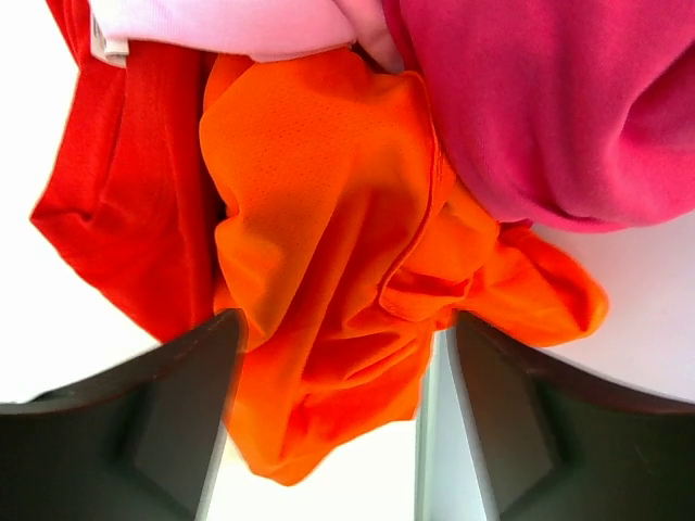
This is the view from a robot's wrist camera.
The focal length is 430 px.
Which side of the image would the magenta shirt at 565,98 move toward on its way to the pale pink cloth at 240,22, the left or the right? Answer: left
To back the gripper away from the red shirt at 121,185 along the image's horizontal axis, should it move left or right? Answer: right
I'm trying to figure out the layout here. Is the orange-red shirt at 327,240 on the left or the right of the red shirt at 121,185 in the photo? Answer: right
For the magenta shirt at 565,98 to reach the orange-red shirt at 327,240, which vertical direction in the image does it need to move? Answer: down
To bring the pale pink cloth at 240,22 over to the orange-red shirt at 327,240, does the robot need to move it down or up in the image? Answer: down
